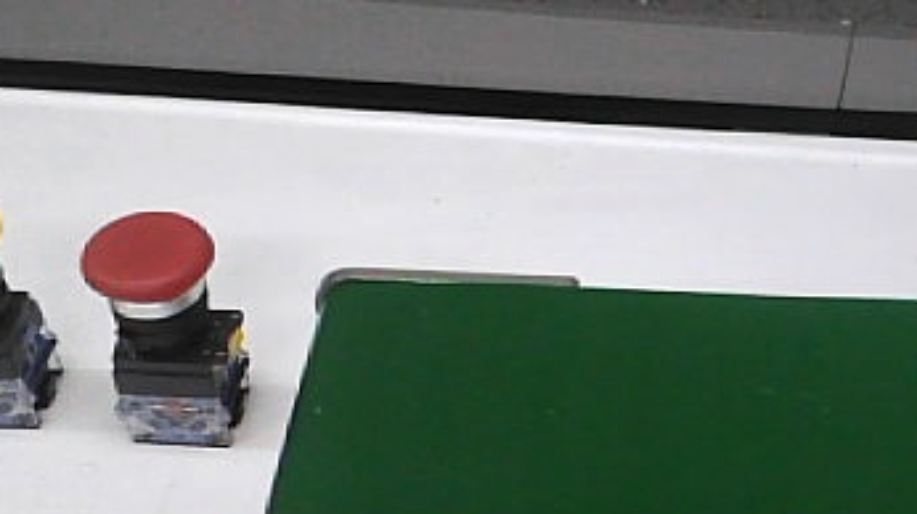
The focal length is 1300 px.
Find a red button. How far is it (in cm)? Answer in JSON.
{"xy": [147, 258], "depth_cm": 39.7}
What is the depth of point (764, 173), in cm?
56.2
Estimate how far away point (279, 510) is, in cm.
34.1
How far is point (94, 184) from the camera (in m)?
0.54
